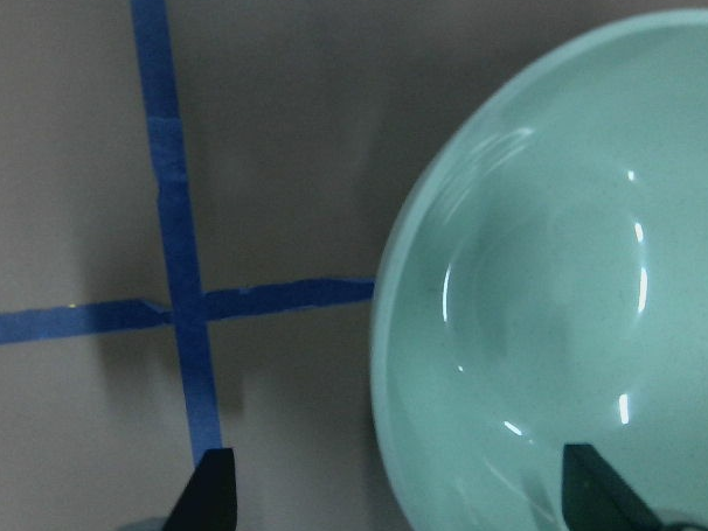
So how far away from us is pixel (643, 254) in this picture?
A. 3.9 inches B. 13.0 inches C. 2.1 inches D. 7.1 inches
D
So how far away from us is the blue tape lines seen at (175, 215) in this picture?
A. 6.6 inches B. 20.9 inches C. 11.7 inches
A
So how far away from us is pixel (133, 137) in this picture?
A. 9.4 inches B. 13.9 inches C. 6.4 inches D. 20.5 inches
C
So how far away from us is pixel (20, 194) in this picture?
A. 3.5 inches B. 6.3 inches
B
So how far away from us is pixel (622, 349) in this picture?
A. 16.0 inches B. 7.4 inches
B
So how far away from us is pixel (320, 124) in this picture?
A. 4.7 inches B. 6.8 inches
B
